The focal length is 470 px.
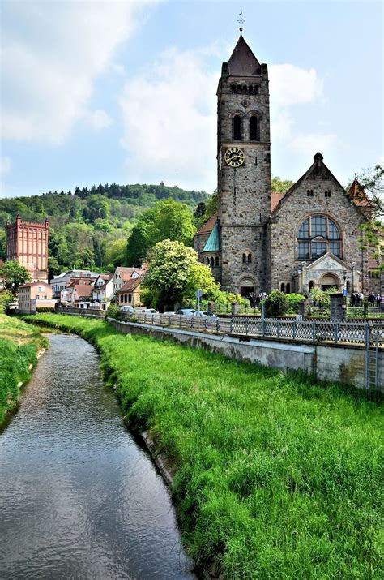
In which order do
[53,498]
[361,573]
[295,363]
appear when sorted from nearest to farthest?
[361,573] → [53,498] → [295,363]

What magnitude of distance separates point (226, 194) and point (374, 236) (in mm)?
26833

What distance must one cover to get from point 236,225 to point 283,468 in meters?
45.6

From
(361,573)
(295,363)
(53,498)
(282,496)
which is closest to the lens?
(361,573)

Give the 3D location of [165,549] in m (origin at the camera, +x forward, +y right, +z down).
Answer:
(9.44, -0.53, 5.19)

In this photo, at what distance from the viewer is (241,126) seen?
181 feet

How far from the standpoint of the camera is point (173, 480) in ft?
37.9

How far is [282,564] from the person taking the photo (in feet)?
22.5

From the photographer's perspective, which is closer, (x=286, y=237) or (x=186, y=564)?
(x=186, y=564)

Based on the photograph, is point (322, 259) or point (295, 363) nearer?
point (295, 363)

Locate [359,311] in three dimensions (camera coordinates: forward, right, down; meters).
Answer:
(34.00, 12.07, 1.58)

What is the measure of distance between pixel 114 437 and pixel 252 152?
1764 inches

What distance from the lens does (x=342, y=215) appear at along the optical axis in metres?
52.3

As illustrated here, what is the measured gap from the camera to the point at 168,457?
43.3 feet

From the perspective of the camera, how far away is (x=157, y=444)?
47.3ft

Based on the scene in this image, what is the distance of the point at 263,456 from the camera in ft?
34.4

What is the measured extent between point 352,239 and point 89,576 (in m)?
49.0

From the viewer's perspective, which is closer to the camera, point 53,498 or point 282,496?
point 282,496

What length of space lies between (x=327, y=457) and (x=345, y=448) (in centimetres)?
53

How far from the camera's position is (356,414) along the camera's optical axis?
40.0 ft

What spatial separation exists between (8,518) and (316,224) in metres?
47.1

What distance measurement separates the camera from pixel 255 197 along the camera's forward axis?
177ft

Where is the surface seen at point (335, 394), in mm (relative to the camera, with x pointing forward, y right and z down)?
(14125, 4312, 3133)
